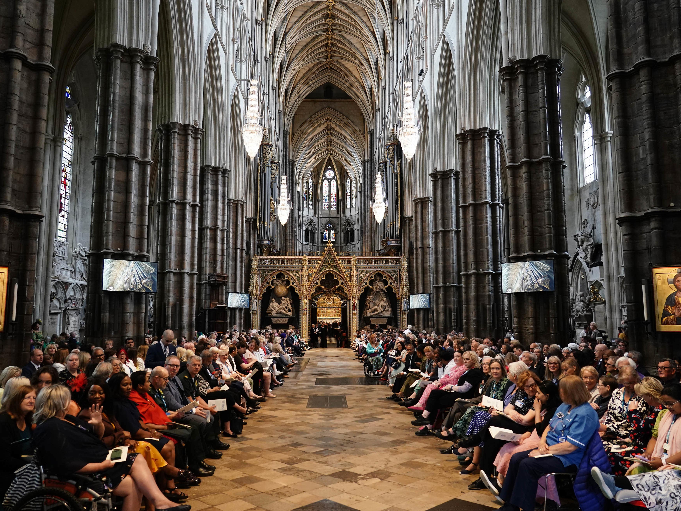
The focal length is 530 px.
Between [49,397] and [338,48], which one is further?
[338,48]

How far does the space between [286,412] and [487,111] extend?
1187 cm

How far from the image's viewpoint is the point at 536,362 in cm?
769

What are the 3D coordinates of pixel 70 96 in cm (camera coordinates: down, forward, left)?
(-647, 2129, 1099)

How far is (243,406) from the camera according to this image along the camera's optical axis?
8.83 meters

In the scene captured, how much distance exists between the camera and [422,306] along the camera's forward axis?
23.3 meters

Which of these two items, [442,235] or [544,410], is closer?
[544,410]

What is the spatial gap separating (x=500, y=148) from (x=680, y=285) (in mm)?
10580

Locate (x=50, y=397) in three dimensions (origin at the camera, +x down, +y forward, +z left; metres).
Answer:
(1.04, 3.84, 2.14)

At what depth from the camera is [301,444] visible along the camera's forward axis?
719 cm

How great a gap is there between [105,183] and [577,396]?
10.7 meters

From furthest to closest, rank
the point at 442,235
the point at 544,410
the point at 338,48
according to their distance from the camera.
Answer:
the point at 338,48 → the point at 442,235 → the point at 544,410

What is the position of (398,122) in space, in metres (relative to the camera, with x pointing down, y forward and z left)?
(-7.45, 29.59, -3.27)

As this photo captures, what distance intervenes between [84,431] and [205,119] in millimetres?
18476

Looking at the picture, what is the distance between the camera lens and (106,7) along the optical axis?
12.1 metres

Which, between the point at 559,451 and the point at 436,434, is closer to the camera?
the point at 559,451

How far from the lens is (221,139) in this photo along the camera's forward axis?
846 inches

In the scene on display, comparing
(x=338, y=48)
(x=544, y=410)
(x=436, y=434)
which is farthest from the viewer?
(x=338, y=48)

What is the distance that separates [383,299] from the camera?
2940 centimetres

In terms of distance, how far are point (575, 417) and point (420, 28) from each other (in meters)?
24.6

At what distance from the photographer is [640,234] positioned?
836 cm

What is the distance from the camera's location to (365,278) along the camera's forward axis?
2917 cm

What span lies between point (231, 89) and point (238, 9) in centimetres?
485
